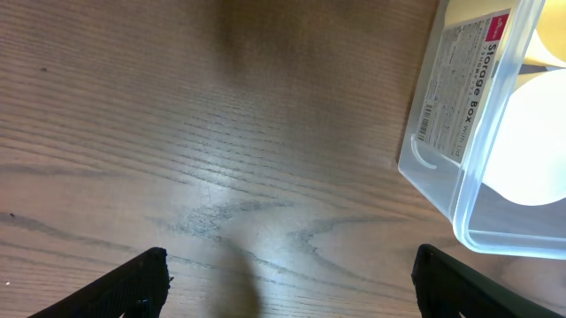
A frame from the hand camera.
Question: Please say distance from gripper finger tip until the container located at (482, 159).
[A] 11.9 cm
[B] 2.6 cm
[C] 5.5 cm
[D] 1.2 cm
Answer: A

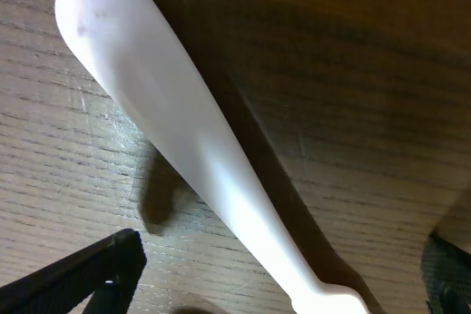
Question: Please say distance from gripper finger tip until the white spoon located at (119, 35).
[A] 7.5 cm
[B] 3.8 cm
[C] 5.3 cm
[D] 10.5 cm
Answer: A

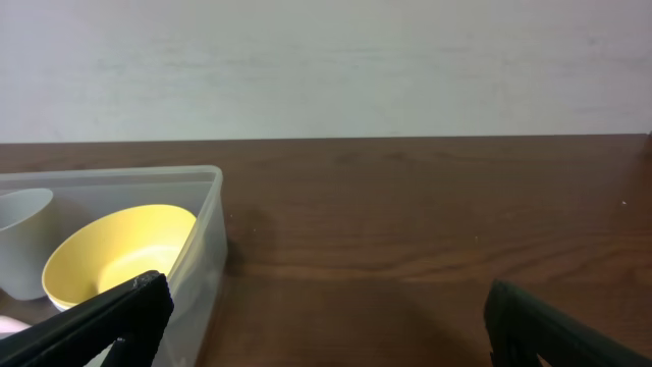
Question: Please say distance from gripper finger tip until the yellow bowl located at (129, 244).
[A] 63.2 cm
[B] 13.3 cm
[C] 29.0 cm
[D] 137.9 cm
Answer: C

